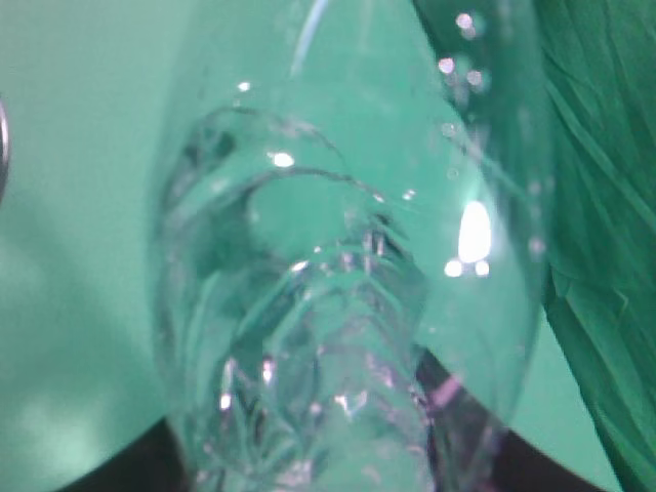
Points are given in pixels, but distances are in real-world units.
### Please determine how far apart the point at (x=540, y=338) and the point at (x=597, y=382) are.
roughly 70 mm

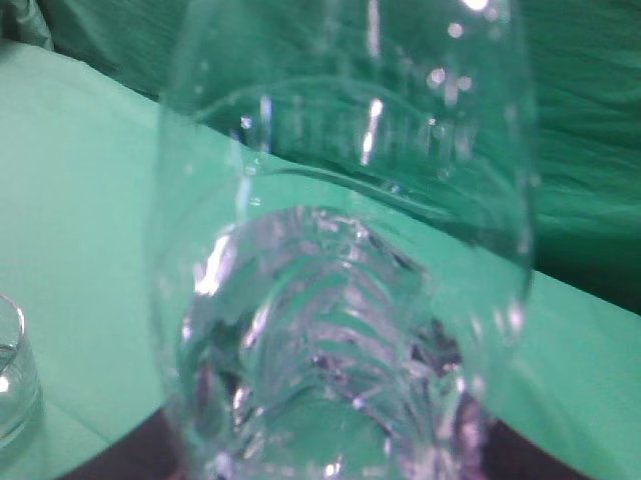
### Please determine how far apart the point at (x=11, y=148) and the point at (x=145, y=250) are.
roughly 242 mm

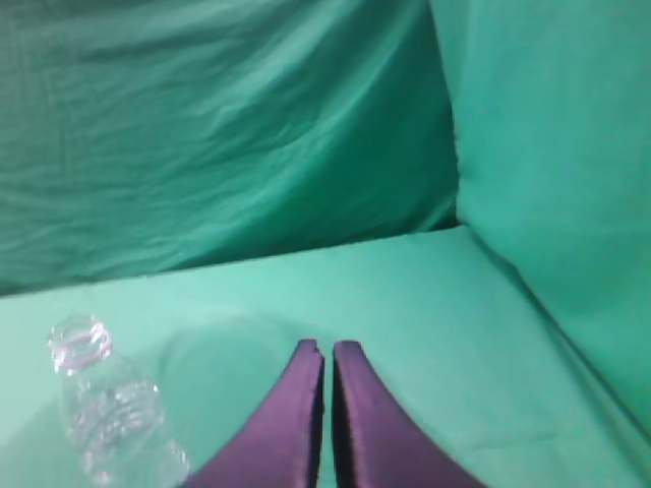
### Please determine how far apart the point at (x=67, y=222) and the green side wall @ (x=560, y=154) are.
roughly 629 mm

